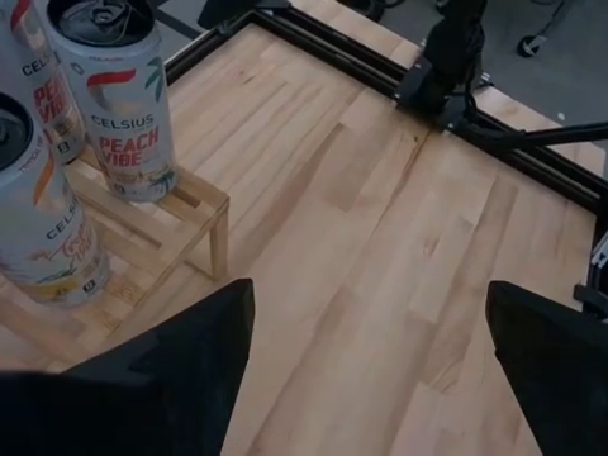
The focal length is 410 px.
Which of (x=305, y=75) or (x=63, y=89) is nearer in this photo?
(x=63, y=89)

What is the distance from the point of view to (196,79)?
683mm

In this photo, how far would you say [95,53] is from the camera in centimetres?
23.2

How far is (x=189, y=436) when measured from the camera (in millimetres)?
72

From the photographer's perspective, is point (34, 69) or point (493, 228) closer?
point (34, 69)

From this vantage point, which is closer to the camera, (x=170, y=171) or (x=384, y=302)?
(x=170, y=171)

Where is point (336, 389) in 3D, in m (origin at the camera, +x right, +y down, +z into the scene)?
(0.039, 0.189, 0.475)

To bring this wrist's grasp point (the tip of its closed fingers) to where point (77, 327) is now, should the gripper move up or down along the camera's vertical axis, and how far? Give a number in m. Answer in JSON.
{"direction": "down", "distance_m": 0.051}

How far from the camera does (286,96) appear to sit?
0.698 meters

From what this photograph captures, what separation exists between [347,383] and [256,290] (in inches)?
6.20

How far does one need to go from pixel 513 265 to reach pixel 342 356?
31.4cm

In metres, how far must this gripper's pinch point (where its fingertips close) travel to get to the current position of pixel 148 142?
0.242

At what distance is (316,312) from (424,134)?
0.390m

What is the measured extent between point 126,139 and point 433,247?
0.449m

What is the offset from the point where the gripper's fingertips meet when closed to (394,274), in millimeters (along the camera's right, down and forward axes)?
(107, 44, 456)

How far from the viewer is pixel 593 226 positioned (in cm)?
67.8

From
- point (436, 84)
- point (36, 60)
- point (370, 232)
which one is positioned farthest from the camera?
point (436, 84)

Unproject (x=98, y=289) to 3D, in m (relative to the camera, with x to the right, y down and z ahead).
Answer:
(-0.148, 0.045, 0.310)

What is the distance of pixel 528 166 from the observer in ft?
2.302

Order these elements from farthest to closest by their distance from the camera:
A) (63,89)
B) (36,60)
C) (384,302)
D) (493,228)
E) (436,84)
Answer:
1. (436,84)
2. (493,228)
3. (384,302)
4. (63,89)
5. (36,60)

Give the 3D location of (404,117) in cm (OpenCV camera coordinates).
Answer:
(18.2, -19.9, 72.6)

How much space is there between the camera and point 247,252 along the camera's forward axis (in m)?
0.542

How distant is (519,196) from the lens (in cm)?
68.0

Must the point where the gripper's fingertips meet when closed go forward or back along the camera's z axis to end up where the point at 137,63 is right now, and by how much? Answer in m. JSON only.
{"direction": "forward", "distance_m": 0.134}

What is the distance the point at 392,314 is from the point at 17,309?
0.395 metres

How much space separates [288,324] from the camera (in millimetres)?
504

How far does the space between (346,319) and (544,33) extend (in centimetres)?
266.2
